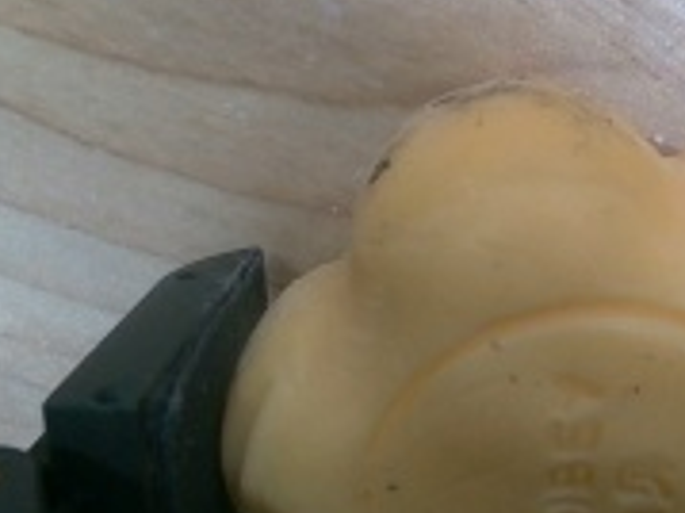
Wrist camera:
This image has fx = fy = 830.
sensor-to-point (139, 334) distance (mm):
76
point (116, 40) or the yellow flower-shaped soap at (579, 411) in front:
yellow flower-shaped soap at (579, 411)
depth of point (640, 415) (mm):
58
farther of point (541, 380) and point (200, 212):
point (200, 212)
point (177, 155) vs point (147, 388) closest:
point (147, 388)
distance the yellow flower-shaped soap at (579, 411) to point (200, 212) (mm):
60
